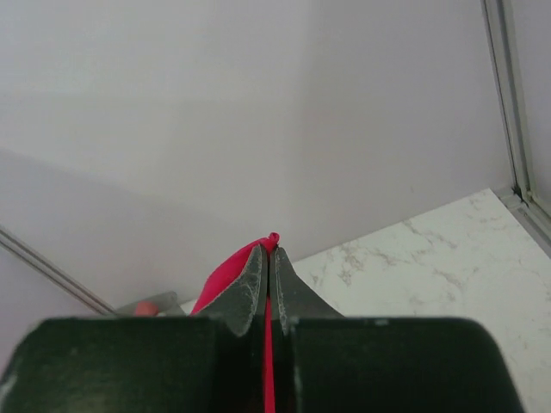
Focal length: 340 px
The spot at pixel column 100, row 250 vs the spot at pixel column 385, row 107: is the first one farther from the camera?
yes
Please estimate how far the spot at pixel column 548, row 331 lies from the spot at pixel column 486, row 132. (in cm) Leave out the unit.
38.0
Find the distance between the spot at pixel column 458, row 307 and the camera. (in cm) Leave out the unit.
60.3
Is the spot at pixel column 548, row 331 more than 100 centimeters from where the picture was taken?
no
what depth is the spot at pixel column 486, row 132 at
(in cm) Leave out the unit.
67.6
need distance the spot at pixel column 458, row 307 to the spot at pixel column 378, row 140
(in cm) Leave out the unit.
35.3
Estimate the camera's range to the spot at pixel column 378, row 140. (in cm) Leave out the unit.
69.5
